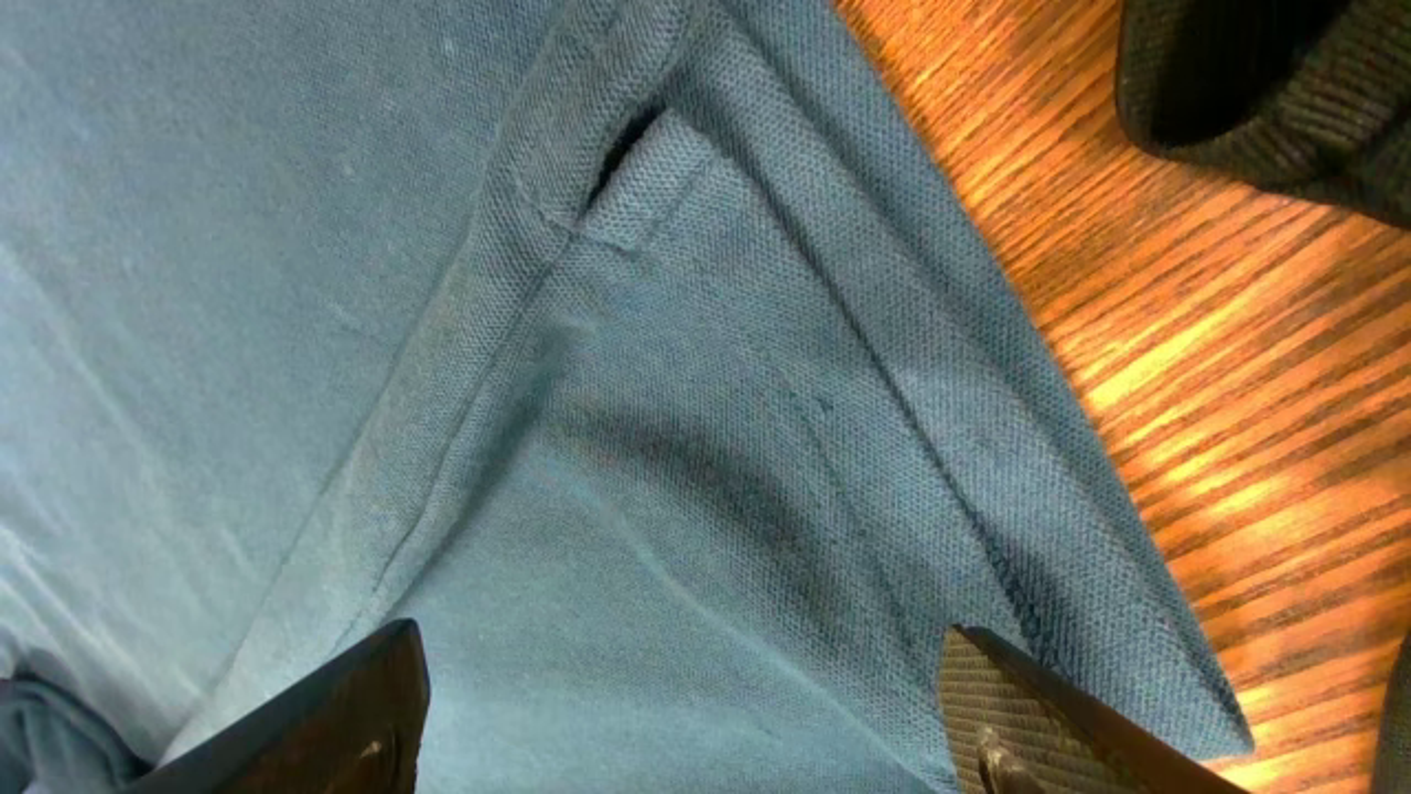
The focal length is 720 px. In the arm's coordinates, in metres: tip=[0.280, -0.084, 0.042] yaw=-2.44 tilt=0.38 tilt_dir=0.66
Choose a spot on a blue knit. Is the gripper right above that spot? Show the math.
Blue knit: at (660, 442)
Going straight down, the gripper lands at: (794, 485)
Offset right in the picture ~ -0.028 m
Offset up in the picture ~ 0.004 m
Picture right, in the arm's axes = (cos(yaw), sin(yaw)) = (cos(-2.44), sin(-2.44)) = (-0.764, -0.645)
Picture up, in the arm's axes = (-sin(yaw), cos(yaw)) = (0.645, -0.764)
Move = offset right * picture right + offset up * picture up = -0.028 * (-0.764, -0.645) + 0.004 * (0.645, -0.764) = (0.024, 0.015) m
Target = tip + move = (0.280, -0.084) + (0.024, 0.015) = (0.304, -0.069) m
Distance to move = sqrt(0.024**2 + 0.015**2) = 0.028 m
Lined up (within 0.02 m)? 0.028 >= 0.02, so no
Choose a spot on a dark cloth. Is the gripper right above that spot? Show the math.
Dark cloth: at (1277, 80)
Going straight down, the gripper lands at: (794, 485)
Offset right in the picture ~ 0.054 m
Offset up in the picture ~ 0.071 m
Picture right, in the arm's axes = (cos(yaw), sin(yaw)) = (cos(-2.44), sin(-2.44)) = (-0.764, -0.645)
Picture up, in the arm's axes = (-sin(yaw), cos(yaw)) = (0.645, -0.764)
Move = offset right * picture right + offset up * picture up = 0.054 * (-0.764, -0.645) + 0.071 * (0.645, -0.764) = (0.005, -0.089) m
Target = tip + move = (0.280, -0.084) + (0.005, -0.089) = (0.285, -0.173) m
Distance to move = sqrt(0.005**2 + (-0.089)**2) = 0.089 m
Lined up (within 0.02 m)? 0.089 >= 0.02, so no
